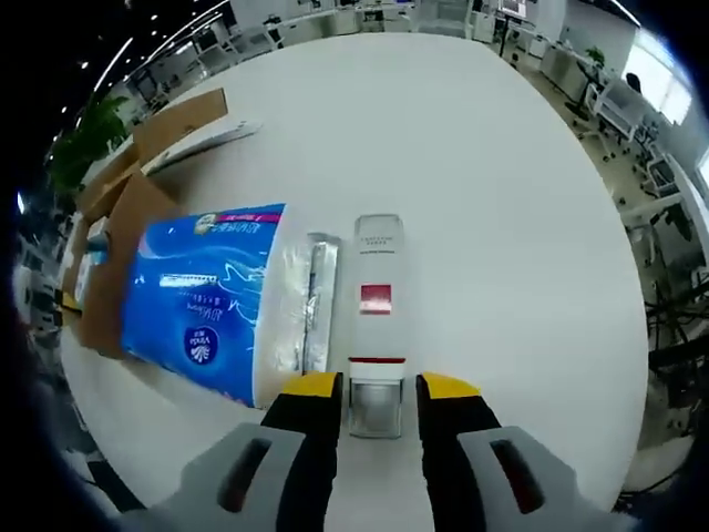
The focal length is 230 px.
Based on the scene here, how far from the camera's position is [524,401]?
11.7cm

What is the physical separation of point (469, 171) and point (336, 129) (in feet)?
0.485

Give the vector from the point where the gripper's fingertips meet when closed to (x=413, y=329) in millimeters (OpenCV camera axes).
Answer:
(14, -18, 15)

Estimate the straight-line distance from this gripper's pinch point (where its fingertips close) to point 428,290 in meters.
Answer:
0.054

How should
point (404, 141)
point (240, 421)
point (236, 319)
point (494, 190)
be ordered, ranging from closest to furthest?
point (236, 319) < point (240, 421) < point (494, 190) < point (404, 141)

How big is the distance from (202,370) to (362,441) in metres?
0.104

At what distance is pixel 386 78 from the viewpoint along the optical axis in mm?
273

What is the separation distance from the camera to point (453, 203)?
0.575 feet

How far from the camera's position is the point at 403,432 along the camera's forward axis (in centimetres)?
12.0

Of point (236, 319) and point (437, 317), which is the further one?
point (437, 317)

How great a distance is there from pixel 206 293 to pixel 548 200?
10.64 inches

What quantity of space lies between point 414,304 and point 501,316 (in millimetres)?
62

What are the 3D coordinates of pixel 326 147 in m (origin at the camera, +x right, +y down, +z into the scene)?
(-0.047, -0.124, 0.210)

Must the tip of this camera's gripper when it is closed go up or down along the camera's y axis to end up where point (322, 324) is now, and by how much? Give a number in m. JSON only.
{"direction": "up", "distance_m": 0.025}

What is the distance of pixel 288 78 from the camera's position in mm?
315

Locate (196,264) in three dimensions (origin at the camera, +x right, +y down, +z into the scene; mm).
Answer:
(-83, -3, 87)

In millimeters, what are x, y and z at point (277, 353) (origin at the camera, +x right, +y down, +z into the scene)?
(-41, 36, 91)

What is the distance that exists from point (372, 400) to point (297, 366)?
1.65 inches

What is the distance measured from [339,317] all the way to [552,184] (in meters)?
0.244

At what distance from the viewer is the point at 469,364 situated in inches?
5.20

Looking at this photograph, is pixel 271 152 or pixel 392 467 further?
pixel 271 152

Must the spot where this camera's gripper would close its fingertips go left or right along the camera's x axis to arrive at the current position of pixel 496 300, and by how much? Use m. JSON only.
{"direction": "right", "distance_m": 0.074}

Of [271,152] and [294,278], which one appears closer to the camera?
[294,278]

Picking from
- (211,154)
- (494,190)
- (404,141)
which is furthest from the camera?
(211,154)

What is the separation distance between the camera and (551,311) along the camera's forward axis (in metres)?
0.137

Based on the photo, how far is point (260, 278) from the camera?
0.277 ft

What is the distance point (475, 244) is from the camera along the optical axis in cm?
16.1
